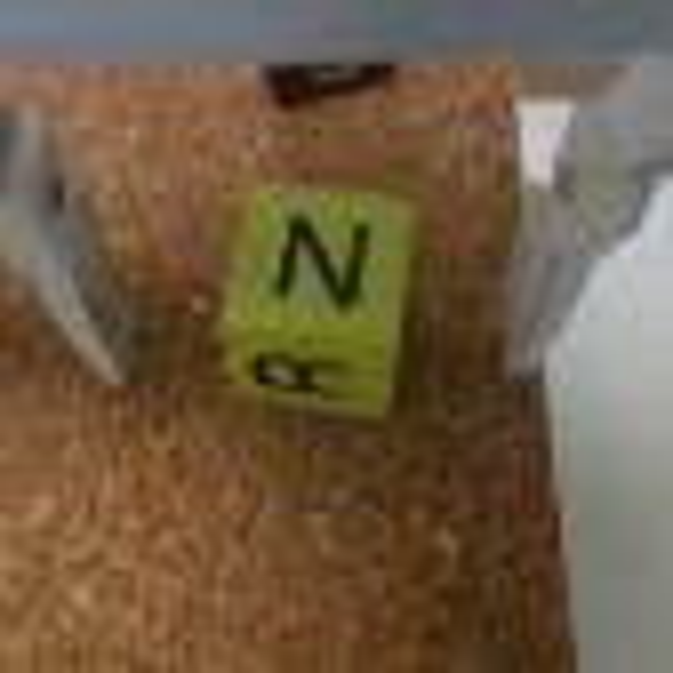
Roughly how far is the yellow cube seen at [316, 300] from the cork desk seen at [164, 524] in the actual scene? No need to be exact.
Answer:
Approximately 54 mm.
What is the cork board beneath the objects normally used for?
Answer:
Pinning up notes
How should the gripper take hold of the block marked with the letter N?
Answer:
Center the jaws around the block and close them gently on its opposite sides.
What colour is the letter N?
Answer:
The letter N is black.
